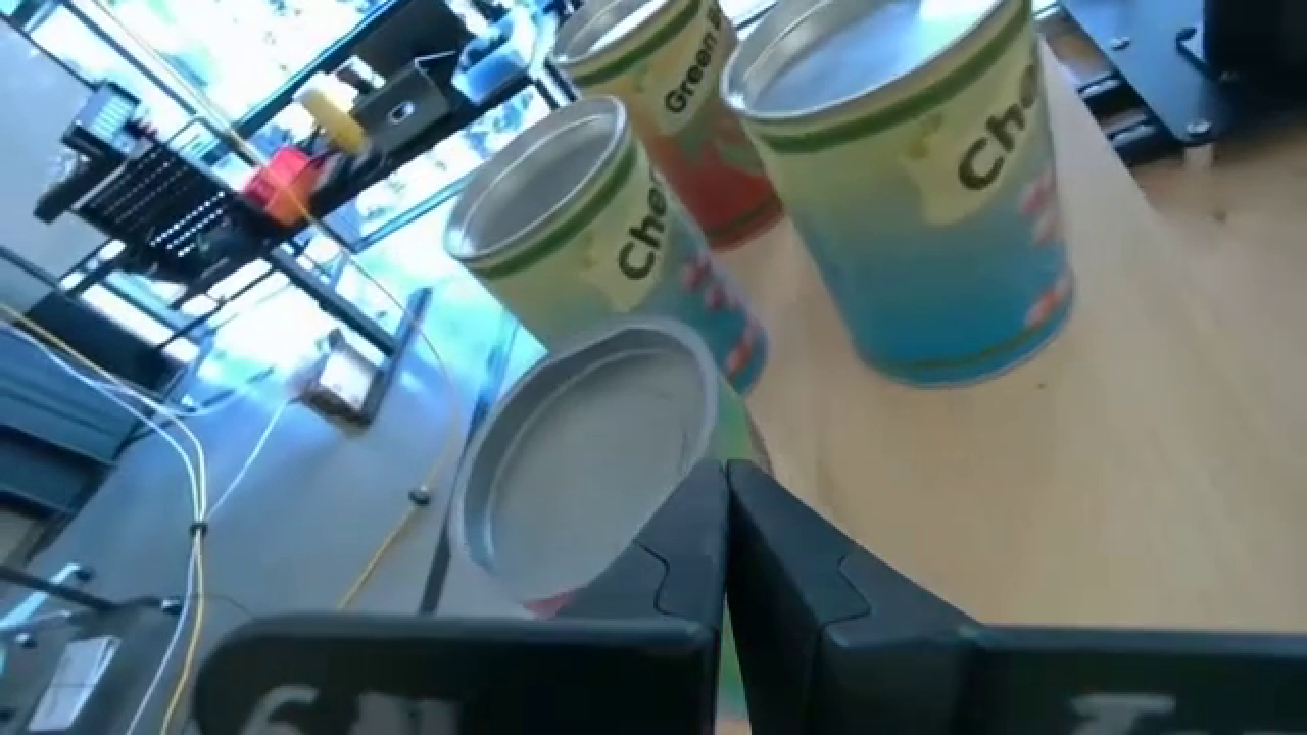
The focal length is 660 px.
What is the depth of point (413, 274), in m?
3.230
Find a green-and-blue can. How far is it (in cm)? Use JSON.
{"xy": [920, 186], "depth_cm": 14.4}
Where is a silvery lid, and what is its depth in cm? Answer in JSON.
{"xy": [595, 437], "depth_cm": 14.9}
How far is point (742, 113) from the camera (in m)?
0.152
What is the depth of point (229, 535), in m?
2.646
